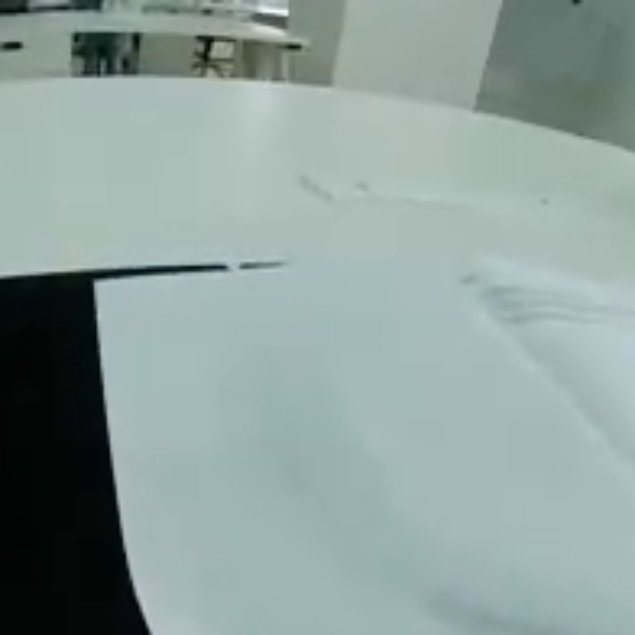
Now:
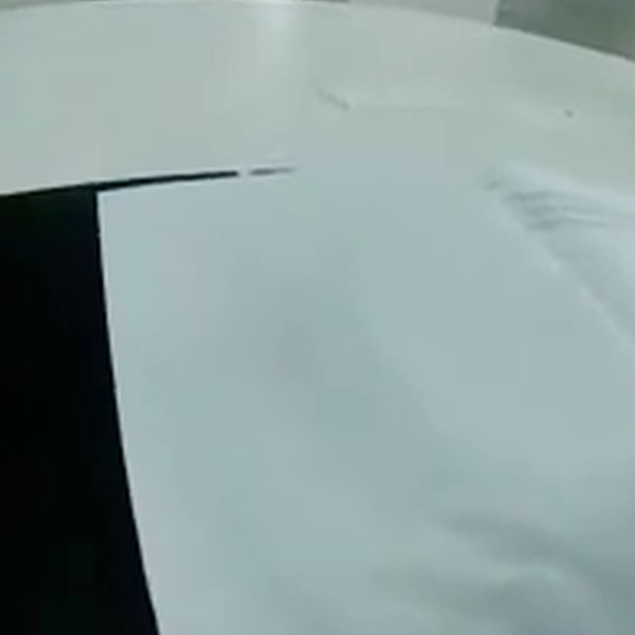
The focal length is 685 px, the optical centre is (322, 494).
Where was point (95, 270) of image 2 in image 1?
[93, 357]
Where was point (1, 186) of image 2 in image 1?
[2, 267]
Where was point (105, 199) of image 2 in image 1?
[101, 287]
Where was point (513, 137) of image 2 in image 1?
[489, 229]
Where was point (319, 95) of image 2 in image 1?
[304, 186]
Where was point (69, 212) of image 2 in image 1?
[67, 298]
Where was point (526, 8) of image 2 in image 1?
[504, 91]
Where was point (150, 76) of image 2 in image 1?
[143, 161]
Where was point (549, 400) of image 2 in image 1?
[517, 489]
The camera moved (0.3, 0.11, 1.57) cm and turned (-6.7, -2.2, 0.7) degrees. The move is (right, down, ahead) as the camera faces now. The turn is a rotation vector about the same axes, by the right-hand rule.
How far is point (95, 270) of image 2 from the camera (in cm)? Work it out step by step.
Match in image 1: (93, 357)
Lens distortion: too large to triangulate
Estimated depth ~ 23.8 cm
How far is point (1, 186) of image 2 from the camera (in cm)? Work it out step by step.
Match in image 1: (2, 267)
Lens distortion: too large to triangulate
Estimated depth ~ 28.5 cm
